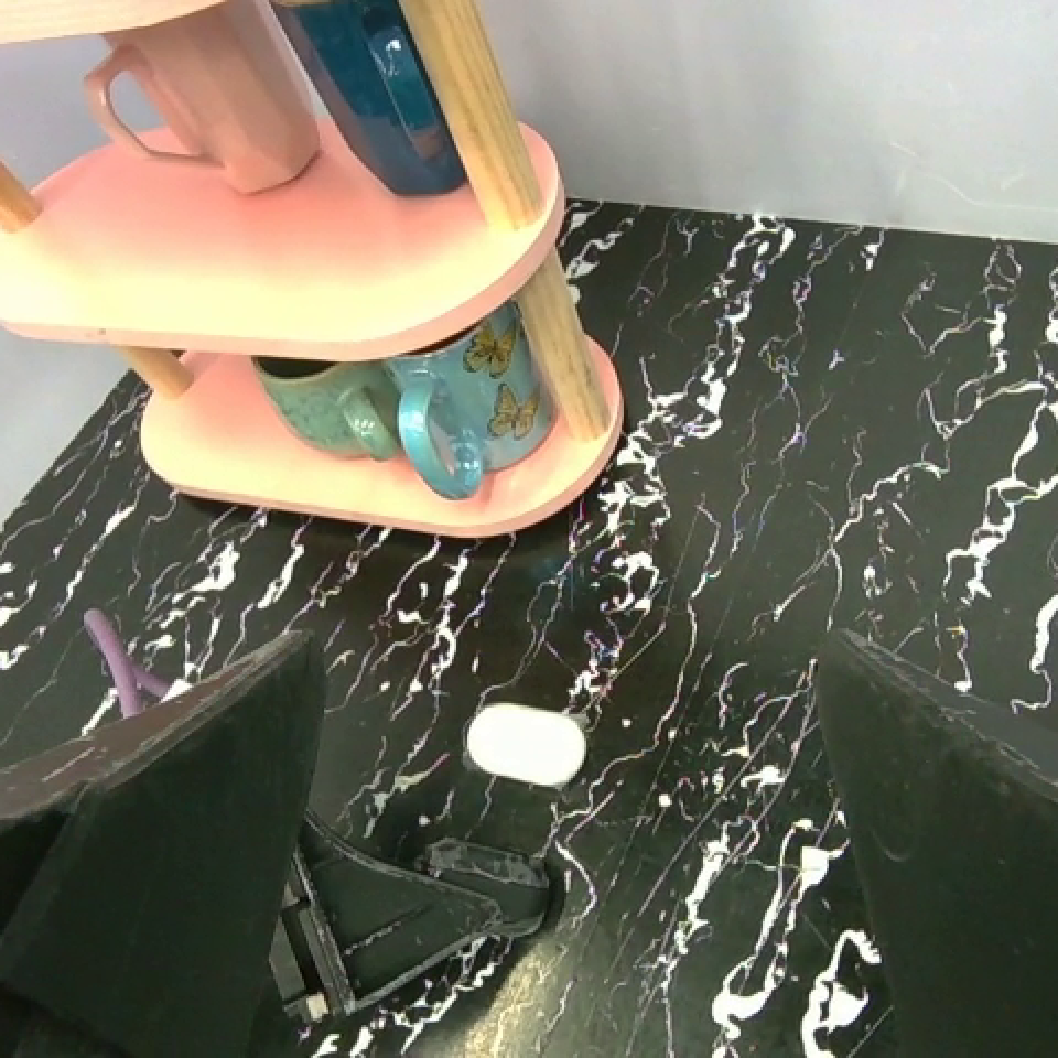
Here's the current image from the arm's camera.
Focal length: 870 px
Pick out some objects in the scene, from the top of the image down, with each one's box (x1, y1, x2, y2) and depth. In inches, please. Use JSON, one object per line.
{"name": "dark blue mug", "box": [271, 0, 465, 196], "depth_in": 14.9}
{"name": "pink mug", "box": [84, 0, 320, 194], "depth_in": 16.9}
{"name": "blue butterfly mug", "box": [386, 302, 555, 500], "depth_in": 19.6}
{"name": "green mug", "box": [251, 357, 399, 461], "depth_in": 20.7}
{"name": "white oval object", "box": [467, 703, 586, 787], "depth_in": 18.5}

